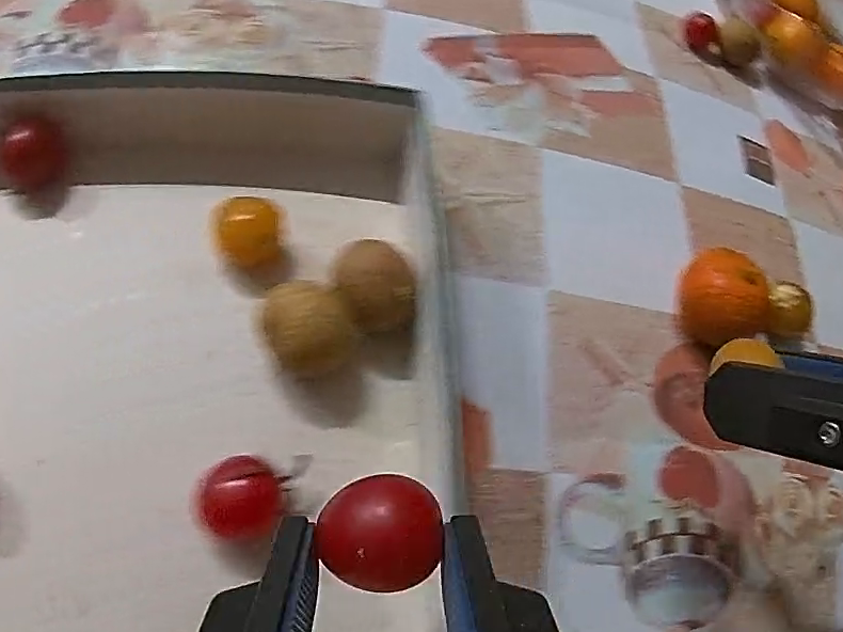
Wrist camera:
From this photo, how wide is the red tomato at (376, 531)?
I'd put it at 0.9 in.
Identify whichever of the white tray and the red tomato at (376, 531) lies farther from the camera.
The white tray sits farther back.
